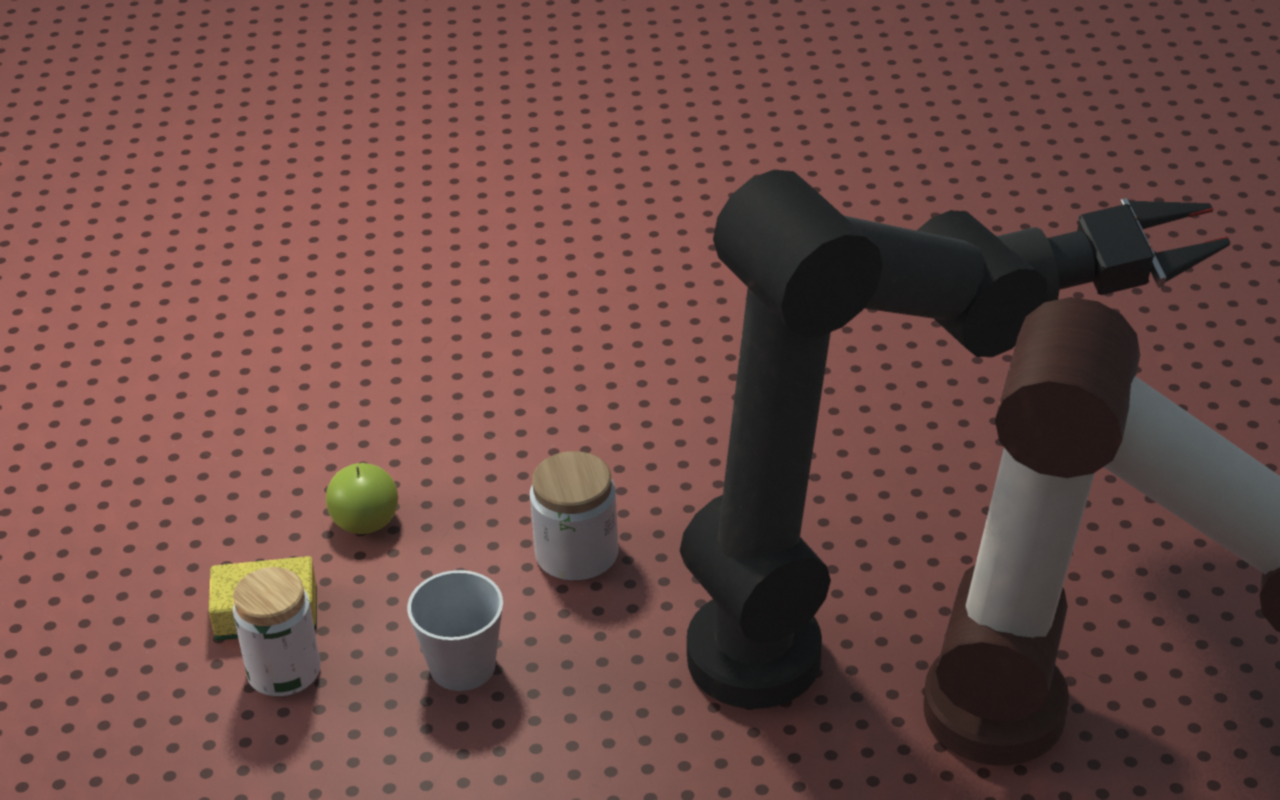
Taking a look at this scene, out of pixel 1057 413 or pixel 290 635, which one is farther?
pixel 290 635

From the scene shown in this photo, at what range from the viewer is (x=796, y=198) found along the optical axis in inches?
69.32

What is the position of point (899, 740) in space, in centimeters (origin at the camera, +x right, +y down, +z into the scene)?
(23.2, 30.4, 199.6)

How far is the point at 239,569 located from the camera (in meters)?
2.12

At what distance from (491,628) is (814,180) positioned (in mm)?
857

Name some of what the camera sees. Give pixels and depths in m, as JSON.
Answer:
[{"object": "cup", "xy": [452, 618], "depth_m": 2.080}]

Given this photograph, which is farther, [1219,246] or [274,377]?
[274,377]

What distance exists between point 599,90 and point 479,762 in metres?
1.08

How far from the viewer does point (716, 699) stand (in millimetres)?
2033

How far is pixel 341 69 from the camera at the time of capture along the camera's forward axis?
9.365 feet

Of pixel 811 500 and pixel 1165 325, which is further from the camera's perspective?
pixel 1165 325

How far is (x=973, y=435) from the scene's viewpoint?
229.7 cm

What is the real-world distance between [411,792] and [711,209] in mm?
899

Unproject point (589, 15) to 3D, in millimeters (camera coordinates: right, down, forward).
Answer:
(-66, -505, 2935)

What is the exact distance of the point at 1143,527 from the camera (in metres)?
2.19

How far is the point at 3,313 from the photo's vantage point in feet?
8.19

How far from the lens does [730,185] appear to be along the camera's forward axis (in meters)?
2.64

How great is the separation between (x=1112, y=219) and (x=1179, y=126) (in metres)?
0.72
